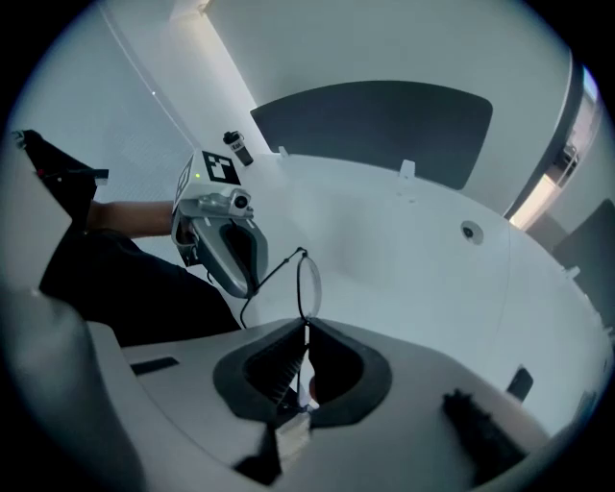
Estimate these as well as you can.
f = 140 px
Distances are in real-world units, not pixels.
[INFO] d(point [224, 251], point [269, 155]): 28.6 inches
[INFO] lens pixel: [308, 285]
